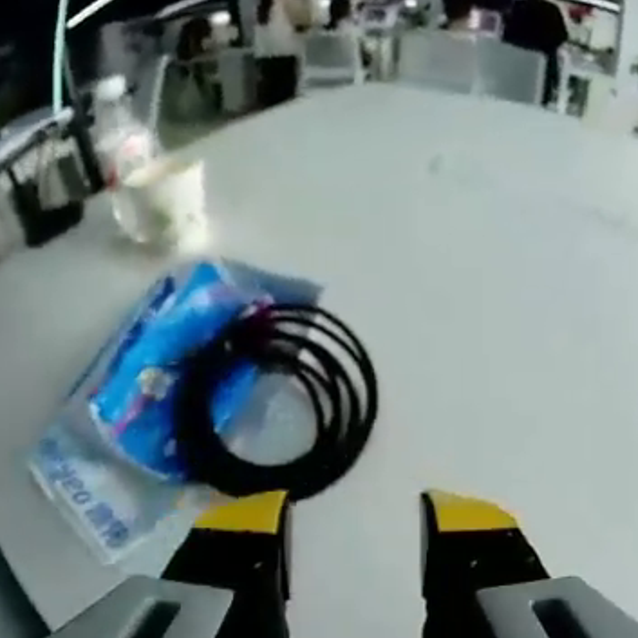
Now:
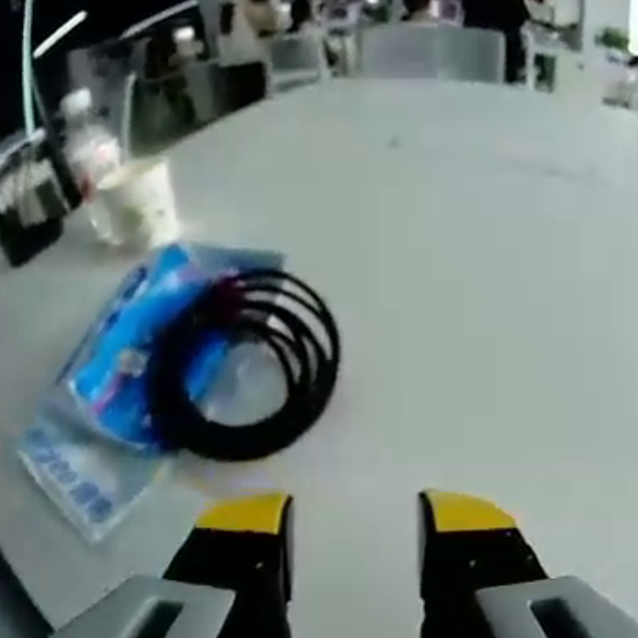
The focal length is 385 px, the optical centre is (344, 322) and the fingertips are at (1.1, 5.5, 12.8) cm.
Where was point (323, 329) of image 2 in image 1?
[358, 371]
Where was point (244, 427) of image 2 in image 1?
[272, 467]
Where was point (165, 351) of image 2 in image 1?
[192, 376]
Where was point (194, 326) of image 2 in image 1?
[224, 352]
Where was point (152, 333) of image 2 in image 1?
[179, 355]
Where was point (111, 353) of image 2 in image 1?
[134, 372]
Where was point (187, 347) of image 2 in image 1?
[215, 373]
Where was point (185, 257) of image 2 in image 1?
[216, 275]
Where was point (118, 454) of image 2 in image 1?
[139, 480]
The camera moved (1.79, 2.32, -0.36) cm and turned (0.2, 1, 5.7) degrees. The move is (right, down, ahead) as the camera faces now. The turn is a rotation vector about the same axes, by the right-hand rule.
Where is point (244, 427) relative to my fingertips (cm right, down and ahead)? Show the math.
In image 1: (272, 467)
Lens distortion: too large to triangulate
Depth by eye ≈ 17.8 cm
Right of the camera ≈ -4.8 cm
Down from the camera ≈ 5.1 cm
Offset = (right, down, depth) − fingertips = (-4.8, 5.1, 17.8) − (1.1, 5.5, 12.8) = (-5.9, -0.4, 5.0) cm
Between the fingers? no
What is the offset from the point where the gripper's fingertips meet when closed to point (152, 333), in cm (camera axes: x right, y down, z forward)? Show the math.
In image 1: (179, 355)
Lens distortion: too large to triangulate
Depth by eye ≈ 21.5 cm
Right of the camera ≈ -11.7 cm
Down from the camera ≈ 0.7 cm
Offset = (right, down, depth) − fingertips = (-11.7, 0.7, 21.5) − (1.1, 5.5, 12.8) = (-12.8, -4.8, 8.7) cm
Between the fingers? no
